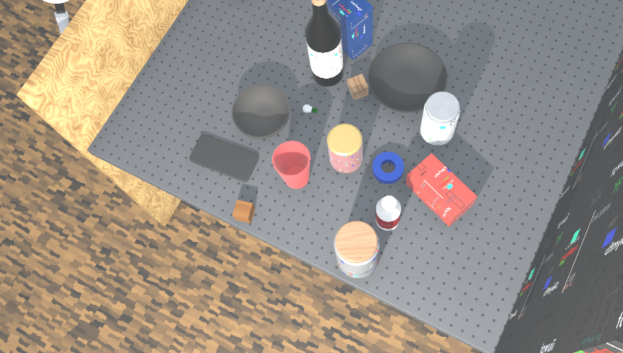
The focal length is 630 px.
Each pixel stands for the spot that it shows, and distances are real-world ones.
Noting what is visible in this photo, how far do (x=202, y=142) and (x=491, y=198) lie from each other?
66.1 cm

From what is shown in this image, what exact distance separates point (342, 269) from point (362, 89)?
41.7 centimetres

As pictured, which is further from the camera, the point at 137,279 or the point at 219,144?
the point at 137,279

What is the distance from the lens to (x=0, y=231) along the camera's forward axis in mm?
2111

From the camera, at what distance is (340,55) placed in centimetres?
139.9

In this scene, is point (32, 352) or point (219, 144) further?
point (32, 352)

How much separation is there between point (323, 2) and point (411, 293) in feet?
2.01

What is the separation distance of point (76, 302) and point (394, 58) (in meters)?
1.27

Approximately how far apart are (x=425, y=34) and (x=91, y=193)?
125.3 centimetres

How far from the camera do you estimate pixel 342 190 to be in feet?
4.58

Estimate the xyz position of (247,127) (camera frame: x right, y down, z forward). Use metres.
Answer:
(-0.147, -0.113, 1.460)

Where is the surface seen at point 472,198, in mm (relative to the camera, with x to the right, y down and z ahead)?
(331, 46, 1301)

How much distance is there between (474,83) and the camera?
1459 mm

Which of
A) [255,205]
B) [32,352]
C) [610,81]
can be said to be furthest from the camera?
[32,352]

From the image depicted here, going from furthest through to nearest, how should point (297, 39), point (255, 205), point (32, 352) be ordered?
point (32, 352), point (297, 39), point (255, 205)

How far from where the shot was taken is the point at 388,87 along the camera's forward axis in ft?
4.82

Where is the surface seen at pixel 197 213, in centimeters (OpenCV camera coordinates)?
(-37.3, 12.2, 207.2)

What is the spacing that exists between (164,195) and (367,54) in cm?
82.7

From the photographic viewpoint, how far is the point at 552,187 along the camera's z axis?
1356mm

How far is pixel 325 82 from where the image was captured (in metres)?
1.47

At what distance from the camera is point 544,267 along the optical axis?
1412 millimetres

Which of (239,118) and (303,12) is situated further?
(303,12)

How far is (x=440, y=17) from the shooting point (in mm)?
1528
